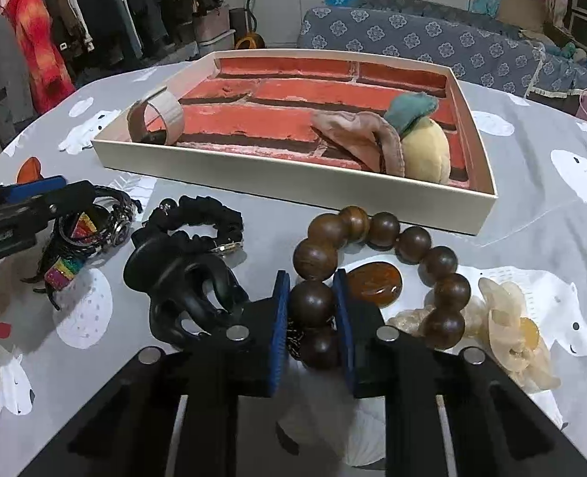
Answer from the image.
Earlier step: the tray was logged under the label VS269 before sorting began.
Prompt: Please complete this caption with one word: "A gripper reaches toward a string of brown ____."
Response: Beads

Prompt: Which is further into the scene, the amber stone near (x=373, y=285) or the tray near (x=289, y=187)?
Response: the tray

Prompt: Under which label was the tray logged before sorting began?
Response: The tray was logged under the label VS269.

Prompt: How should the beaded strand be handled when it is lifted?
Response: Grip gently and lift slowly

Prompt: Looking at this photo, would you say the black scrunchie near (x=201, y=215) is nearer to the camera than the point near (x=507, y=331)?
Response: no

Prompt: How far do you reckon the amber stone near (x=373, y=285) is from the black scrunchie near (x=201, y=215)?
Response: 10.8 centimetres

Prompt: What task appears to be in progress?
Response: Picking up small accessories from a table

